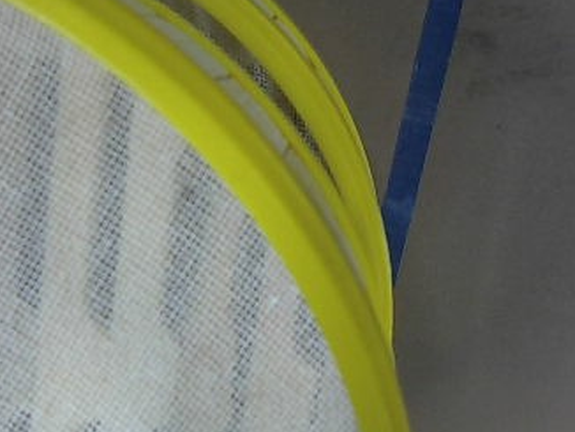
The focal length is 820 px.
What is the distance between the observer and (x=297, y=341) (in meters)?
0.165

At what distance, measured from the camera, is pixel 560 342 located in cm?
27.4

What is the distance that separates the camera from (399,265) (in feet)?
0.877

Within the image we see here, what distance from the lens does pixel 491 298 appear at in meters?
0.270

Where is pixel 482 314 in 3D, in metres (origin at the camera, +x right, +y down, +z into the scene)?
(0.066, 0.033, 0.272)

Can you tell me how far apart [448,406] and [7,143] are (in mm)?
185

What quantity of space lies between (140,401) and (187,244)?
3.8cm

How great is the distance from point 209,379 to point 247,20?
7.8cm

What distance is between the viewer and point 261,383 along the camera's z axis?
0.170m

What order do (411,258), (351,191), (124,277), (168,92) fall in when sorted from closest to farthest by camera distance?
1. (168,92)
2. (124,277)
3. (351,191)
4. (411,258)

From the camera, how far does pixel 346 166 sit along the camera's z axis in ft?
0.620

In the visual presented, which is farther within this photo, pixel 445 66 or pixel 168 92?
pixel 445 66

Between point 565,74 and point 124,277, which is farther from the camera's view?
point 565,74

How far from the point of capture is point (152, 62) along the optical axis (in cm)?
11.6

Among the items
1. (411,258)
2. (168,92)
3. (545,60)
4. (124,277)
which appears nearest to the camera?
(168,92)

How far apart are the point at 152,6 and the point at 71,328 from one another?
7.3 centimetres

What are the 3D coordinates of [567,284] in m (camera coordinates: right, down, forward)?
(0.093, 0.023, 0.267)

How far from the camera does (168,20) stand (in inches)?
5.21

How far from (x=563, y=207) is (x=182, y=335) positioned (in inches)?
5.64

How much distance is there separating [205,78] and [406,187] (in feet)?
0.486

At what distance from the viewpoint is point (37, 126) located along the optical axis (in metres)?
0.158

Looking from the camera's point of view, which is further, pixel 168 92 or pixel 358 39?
pixel 358 39

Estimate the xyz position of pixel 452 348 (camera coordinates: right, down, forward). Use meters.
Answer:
(0.056, 0.045, 0.277)
